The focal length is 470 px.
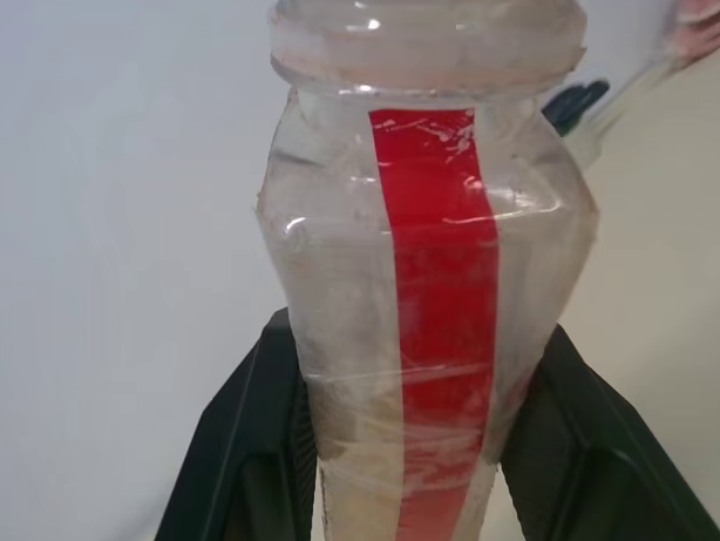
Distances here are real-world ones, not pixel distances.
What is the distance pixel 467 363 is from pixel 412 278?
14mm

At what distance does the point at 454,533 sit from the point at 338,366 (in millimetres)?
46

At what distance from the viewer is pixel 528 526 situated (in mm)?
72

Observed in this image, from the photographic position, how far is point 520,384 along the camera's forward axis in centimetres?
6.7

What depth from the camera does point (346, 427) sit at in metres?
0.070

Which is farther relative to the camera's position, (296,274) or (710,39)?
(710,39)

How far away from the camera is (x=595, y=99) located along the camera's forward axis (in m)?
0.533

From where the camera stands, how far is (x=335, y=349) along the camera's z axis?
0.208 ft

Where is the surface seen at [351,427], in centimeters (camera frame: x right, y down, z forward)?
(-0.1, 2.4, 7.0)

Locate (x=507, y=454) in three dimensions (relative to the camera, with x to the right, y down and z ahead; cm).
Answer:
(2.5, 3.1, 7.8)

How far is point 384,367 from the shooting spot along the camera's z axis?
0.205ft

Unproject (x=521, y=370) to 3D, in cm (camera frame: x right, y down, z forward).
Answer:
(2.3, 1.4, 6.5)

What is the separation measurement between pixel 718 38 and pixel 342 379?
67.8 cm

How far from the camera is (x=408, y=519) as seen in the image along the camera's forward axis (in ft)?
0.263

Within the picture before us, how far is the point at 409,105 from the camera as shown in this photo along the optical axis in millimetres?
61

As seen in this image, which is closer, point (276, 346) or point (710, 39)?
point (276, 346)

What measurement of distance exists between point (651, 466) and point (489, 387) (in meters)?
0.023

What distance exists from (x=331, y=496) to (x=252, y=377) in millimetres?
33

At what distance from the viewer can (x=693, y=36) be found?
537 millimetres
